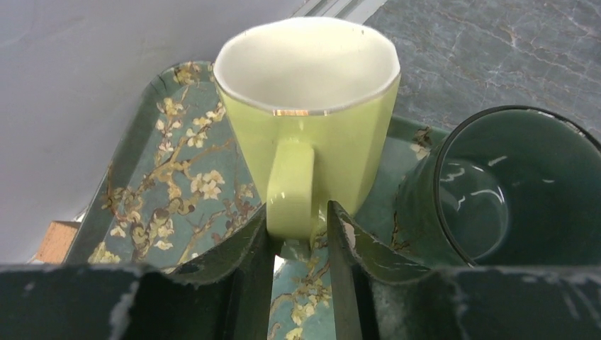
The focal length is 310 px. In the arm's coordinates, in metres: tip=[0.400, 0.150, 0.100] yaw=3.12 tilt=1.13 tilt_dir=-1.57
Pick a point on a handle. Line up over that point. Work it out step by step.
Handle: at (290, 177)
Going straight down, the gripper lands at: (301, 209)
Error right in the image: about -0.003 m
Error up in the image: about 0.008 m
Image right, in the arm's axes = (cos(yaw), sin(yaw)) = (cos(3.12), sin(3.12)) = (-1.000, 0.022)
Image up, in the arm's axes = (-sin(yaw), cos(yaw)) = (-0.022, -1.000)
Move = error right * image right + error up * image up = -0.003 * (-1.000, 0.022) + 0.008 * (-0.022, -1.000) = (0.003, -0.008) m
Goal = tip + move = (0.400, 0.150) + (0.003, -0.008) = (0.403, 0.142) m
Length of the move = sqrt(0.003^2 + (-0.008)^2) = 0.009 m
Already lined up (within 0.02 m)? 0.009 < 0.02, so yes
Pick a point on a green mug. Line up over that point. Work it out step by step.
Green mug: at (500, 195)
Going straight down, the gripper lands at: (301, 209)
Error right in the image: about 0.138 m
Error up in the image: about 0.017 m
Image right, in the arm's axes = (cos(yaw), sin(yaw)) = (cos(3.12), sin(3.12)) = (-1.000, 0.022)
Image up, in the arm's axes = (-sin(yaw), cos(yaw)) = (-0.022, -1.000)
Move = error right * image right + error up * image up = 0.138 * (-1.000, 0.022) + 0.017 * (-0.022, -1.000) = (-0.138, -0.014) m
Goal = tip + move = (0.400, 0.150) + (-0.138, -0.014) = (0.262, 0.136) m
Length of the move = sqrt((-0.138)^2 + (-0.014)^2) = 0.139 m
Already lined up (within 0.02 m)? 0.139 >= 0.02, so no
